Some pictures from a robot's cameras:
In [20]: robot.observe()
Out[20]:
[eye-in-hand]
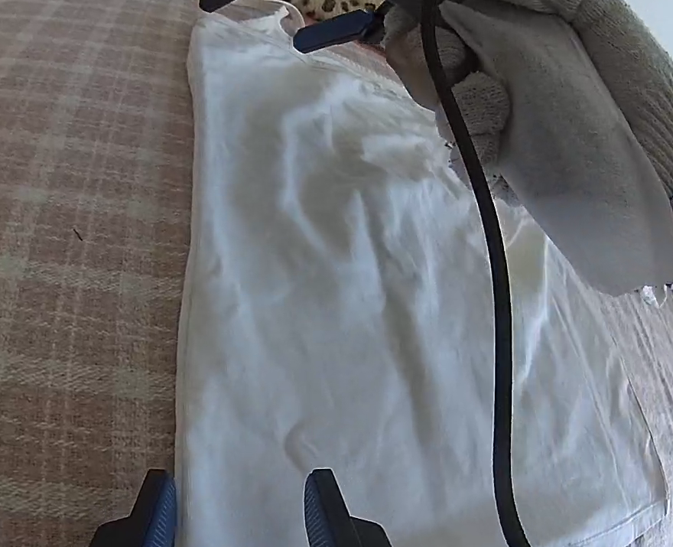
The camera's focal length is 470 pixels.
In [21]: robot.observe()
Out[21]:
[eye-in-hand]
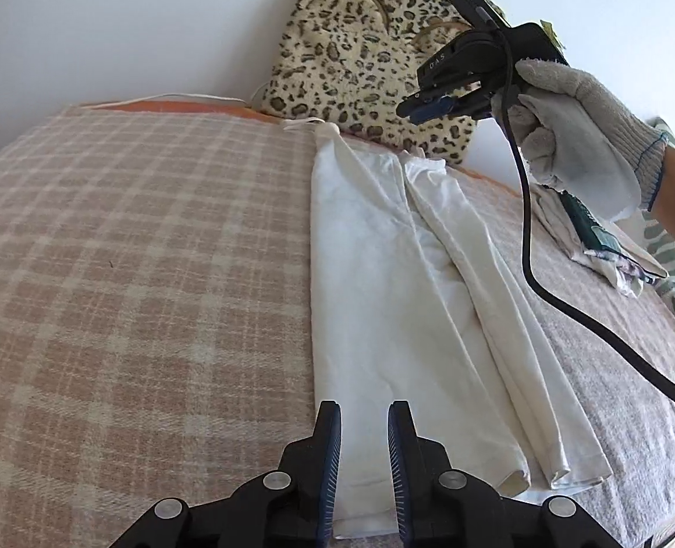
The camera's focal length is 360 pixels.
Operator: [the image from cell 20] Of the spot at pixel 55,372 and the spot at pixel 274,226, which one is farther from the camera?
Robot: Of the pair the spot at pixel 274,226 and the spot at pixel 55,372, the one farther out is the spot at pixel 274,226.
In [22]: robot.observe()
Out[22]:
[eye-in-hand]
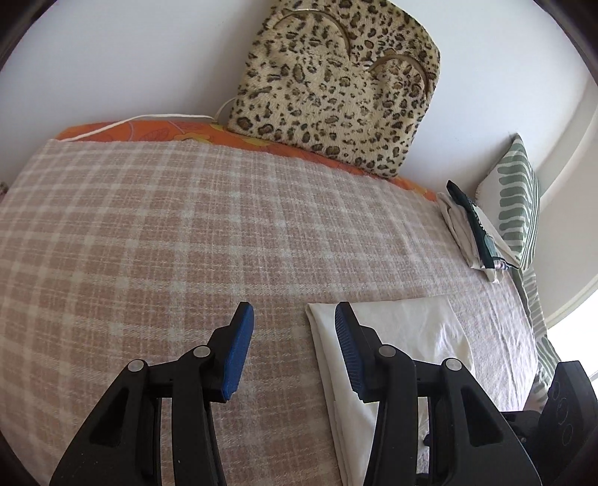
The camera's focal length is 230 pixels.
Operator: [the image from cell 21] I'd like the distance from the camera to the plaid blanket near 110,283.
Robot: The photo places the plaid blanket near 110,283 at a depth of 18.7 centimeters.
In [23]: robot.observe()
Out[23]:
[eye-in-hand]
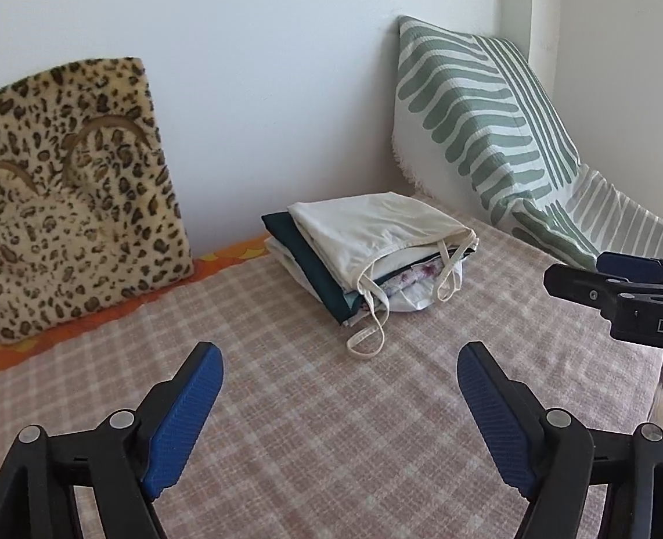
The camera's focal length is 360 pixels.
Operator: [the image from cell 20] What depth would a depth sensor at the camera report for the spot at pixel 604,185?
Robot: Seen from the camera, the spot at pixel 604,185 lies at a depth of 13.7 centimeters.
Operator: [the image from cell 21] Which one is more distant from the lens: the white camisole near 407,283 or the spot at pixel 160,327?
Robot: Of the white camisole near 407,283 and the spot at pixel 160,327, the one with the larger depth is the white camisole near 407,283.
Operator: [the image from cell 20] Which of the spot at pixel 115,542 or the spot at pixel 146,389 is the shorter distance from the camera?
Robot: Depth-wise, of the spot at pixel 115,542 and the spot at pixel 146,389, the nearer is the spot at pixel 115,542.
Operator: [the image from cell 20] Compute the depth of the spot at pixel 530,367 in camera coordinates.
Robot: Relative to the camera, the spot at pixel 530,367 sits at a depth of 25.8 centimeters.
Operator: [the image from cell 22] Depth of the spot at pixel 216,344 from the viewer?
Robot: From where the picture was taken, the spot at pixel 216,344 is about 8.0 centimeters away.
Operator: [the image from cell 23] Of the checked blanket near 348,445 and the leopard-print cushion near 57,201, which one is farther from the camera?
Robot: Of the leopard-print cushion near 57,201 and the checked blanket near 348,445, the one sitting further away is the leopard-print cushion.
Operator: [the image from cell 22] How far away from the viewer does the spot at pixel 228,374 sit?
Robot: From where the picture was taken, the spot at pixel 228,374 is about 6.9 centimeters away.
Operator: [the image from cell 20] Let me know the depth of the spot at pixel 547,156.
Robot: Measured from the camera, the spot at pixel 547,156 is 14.8 centimeters away.
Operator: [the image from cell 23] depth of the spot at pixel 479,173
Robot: The range from the camera to the spot at pixel 479,173 is 67.1 centimeters.
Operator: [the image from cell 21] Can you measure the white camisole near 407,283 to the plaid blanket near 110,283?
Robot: Straight-line distance, the white camisole near 407,283 to the plaid blanket near 110,283: 20.1 centimeters.
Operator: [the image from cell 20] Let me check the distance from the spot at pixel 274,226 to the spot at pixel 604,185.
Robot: The direct distance between the spot at pixel 274,226 and the spot at pixel 604,185 works out to 14.2 centimeters.
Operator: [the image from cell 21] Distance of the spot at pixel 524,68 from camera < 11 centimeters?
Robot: no
